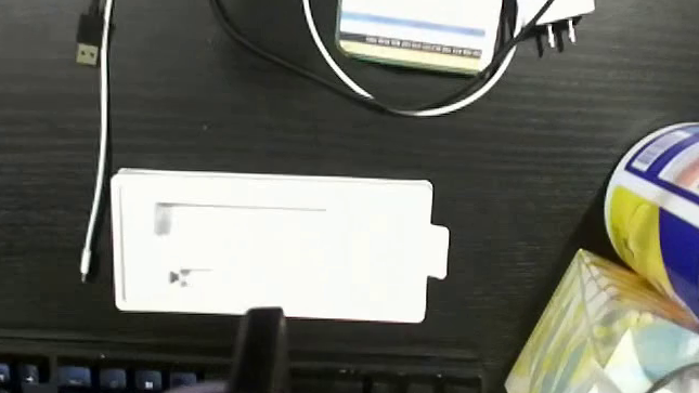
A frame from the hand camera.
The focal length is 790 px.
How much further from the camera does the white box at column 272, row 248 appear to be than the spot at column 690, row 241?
14.3cm
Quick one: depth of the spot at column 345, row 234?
52.7cm
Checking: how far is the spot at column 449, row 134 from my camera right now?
52.2cm
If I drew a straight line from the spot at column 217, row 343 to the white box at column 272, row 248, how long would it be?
8.0cm
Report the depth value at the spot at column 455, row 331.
54.3cm
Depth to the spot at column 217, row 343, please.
54.6cm
